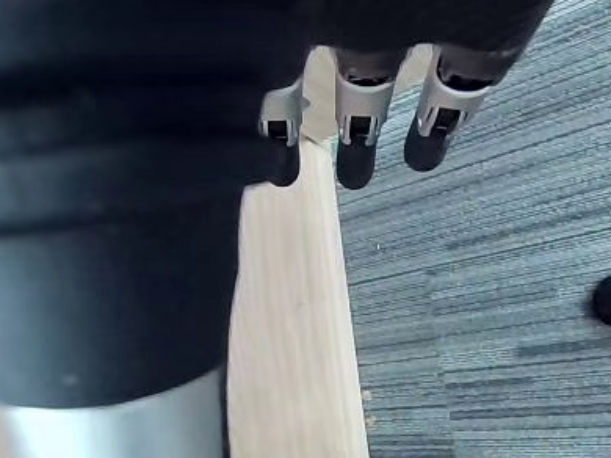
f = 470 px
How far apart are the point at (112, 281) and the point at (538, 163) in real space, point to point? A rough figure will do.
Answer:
About 0.64 metres.
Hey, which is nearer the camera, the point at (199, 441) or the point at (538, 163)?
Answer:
The point at (199, 441).
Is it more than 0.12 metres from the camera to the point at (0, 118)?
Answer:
no
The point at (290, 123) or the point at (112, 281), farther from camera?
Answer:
The point at (290, 123).
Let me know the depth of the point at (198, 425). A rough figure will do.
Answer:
Estimated at 0.06 metres.
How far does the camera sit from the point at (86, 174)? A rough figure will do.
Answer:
The camera is 0.05 metres from the point at (86, 174).
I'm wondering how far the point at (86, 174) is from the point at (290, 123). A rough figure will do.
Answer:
My estimate is 0.10 metres.
